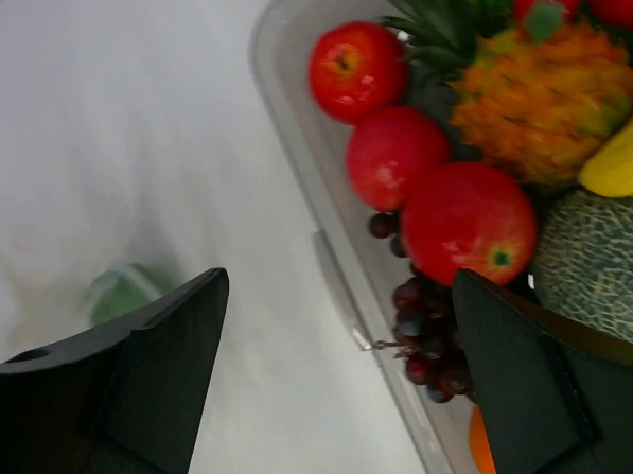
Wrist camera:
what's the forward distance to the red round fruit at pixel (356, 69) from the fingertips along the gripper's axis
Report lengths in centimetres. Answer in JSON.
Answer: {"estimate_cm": 19.5}
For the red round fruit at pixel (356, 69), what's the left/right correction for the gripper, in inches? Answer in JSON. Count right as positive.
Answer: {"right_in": 0.5}
